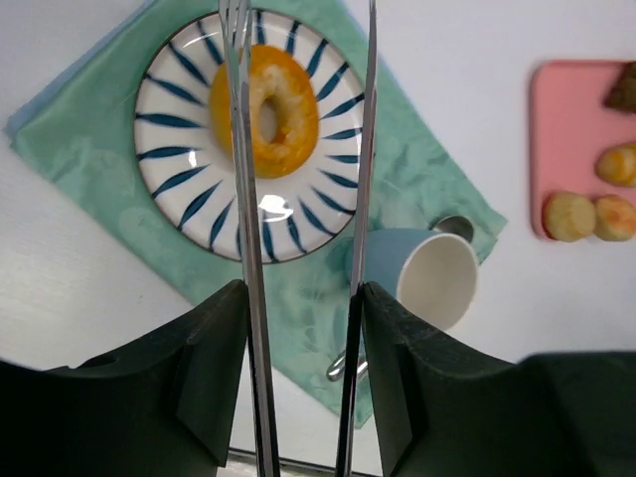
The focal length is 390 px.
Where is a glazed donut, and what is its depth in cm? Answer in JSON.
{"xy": [279, 79], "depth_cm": 28.9}
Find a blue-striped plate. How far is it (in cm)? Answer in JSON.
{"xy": [305, 206], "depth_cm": 34.6}
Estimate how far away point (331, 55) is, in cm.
33.1
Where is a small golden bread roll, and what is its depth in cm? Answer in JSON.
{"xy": [614, 211], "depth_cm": 49.3}
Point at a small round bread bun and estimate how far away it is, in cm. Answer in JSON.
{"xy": [568, 213], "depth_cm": 45.9}
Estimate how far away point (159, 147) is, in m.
0.290
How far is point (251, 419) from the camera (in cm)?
36.2
